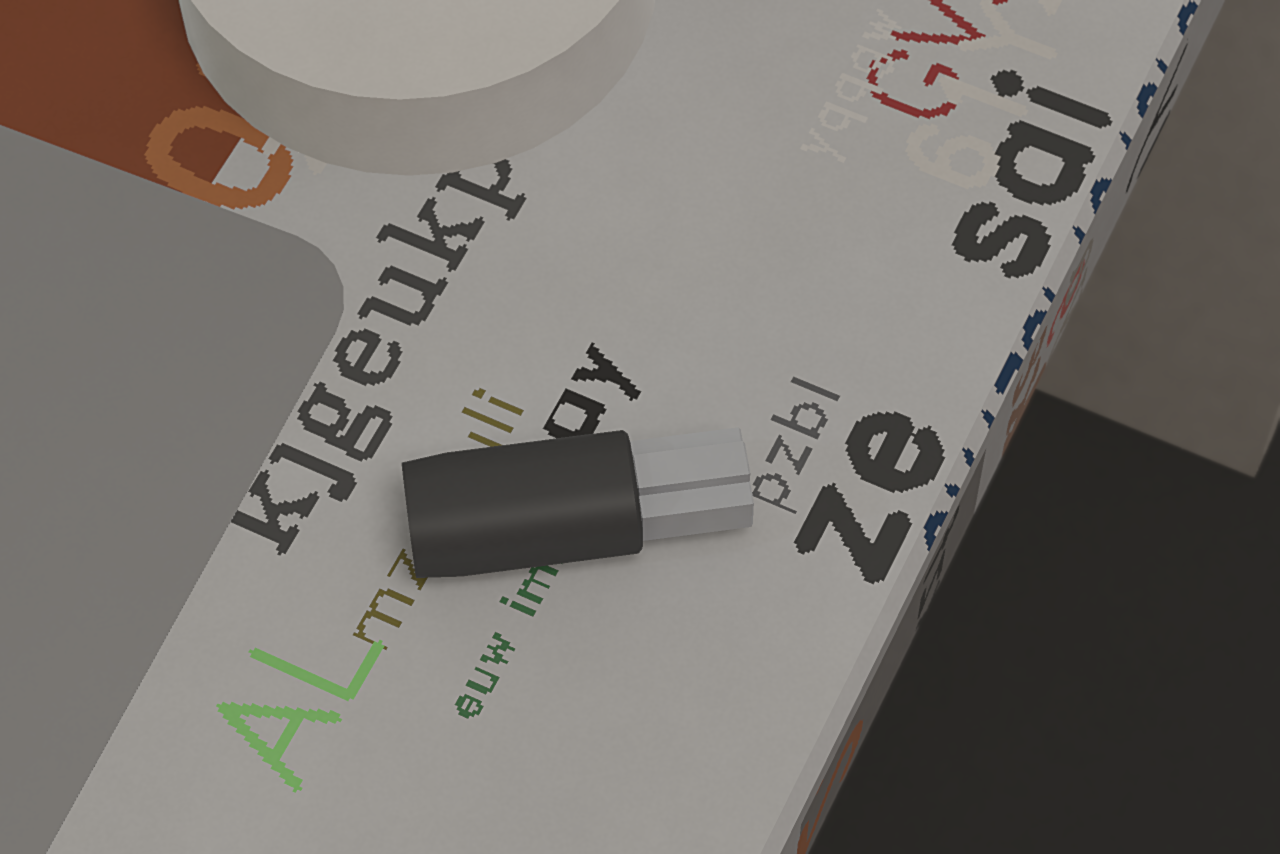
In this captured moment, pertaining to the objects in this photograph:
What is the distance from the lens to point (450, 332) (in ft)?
1.46

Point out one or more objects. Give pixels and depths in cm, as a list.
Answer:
- plug (571, 499): 41.7 cm

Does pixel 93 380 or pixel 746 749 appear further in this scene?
pixel 93 380

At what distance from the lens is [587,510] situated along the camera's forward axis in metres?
0.42

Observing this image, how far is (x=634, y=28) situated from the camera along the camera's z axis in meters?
0.46

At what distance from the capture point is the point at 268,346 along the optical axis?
444 millimetres

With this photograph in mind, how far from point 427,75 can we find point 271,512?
64 millimetres

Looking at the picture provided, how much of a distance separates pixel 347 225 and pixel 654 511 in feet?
0.22

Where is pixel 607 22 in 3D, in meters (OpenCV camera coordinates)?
(-0.005, -0.057, 0.450)

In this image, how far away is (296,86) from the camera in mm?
444

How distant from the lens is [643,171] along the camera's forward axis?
458mm

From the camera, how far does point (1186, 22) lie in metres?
0.47

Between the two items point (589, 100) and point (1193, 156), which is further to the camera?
point (1193, 156)

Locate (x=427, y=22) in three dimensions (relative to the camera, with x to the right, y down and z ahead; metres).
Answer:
(-0.030, -0.056, 0.447)

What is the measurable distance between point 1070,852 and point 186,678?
0.67 m

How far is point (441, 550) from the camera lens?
1.367 ft

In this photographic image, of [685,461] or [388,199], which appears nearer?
[685,461]

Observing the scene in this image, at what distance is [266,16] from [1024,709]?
0.67 metres
